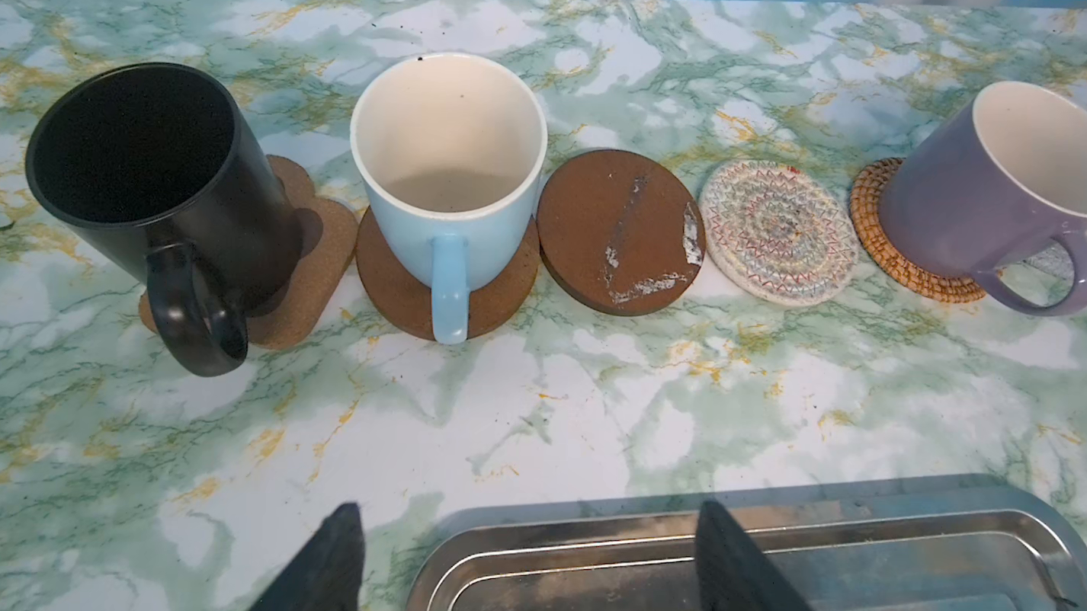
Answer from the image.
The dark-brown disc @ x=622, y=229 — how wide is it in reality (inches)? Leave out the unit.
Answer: 4.2
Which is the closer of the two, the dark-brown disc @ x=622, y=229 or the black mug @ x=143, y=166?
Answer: black mug
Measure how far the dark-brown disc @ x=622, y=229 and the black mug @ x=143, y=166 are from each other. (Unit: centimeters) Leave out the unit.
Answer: 26.4
